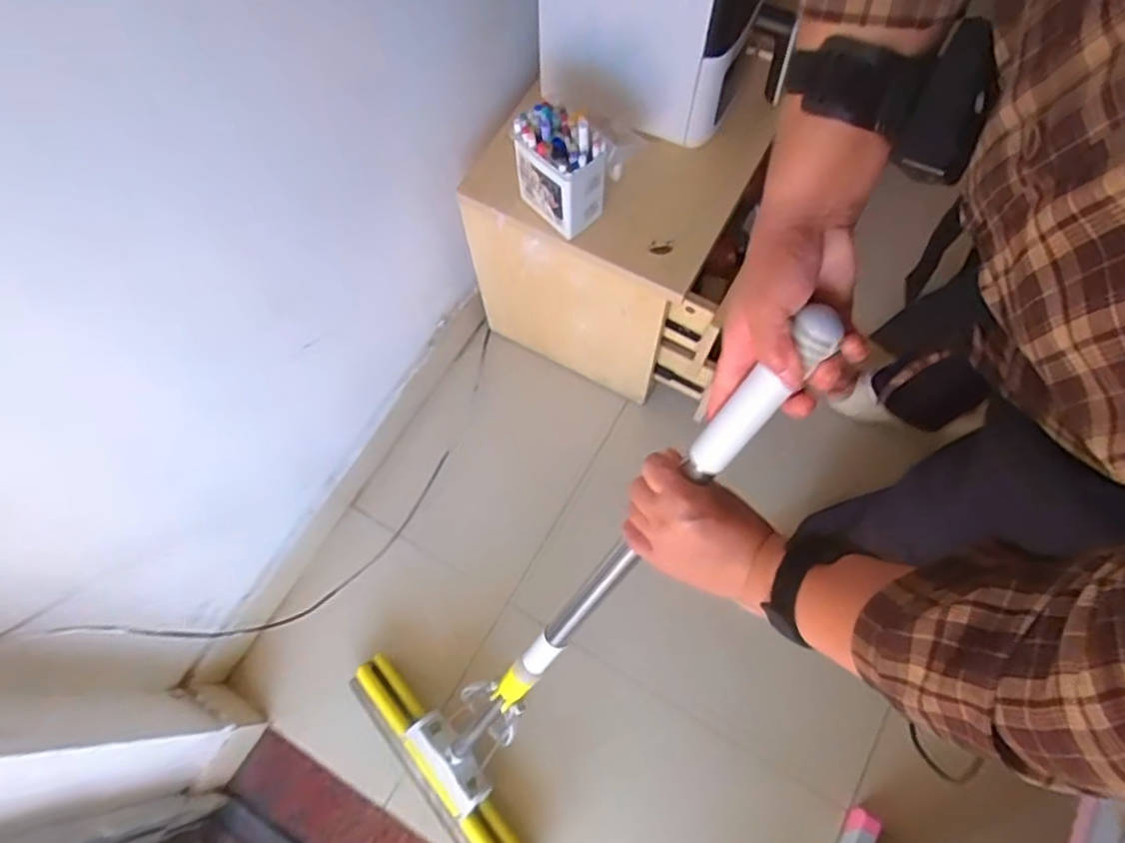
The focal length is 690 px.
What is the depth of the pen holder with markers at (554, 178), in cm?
85.6
